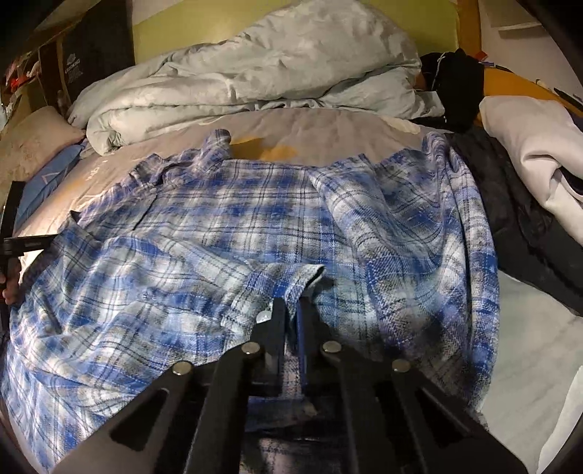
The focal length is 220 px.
Is the pale grey duvet located at <254, 73> less than 30 in away from where the picture was taken?
Answer:
yes
Is point <227, 344> nearer than 3 in to the camera or not?
Answer:
no
Estimate how far the pale grey duvet located at <254, 73> lies from point <227, 344> in the physical scene. A rough figure will do.
Answer:
A string stretched from point <227, 344> to the pale grey duvet located at <254, 73> would measure 21 in.
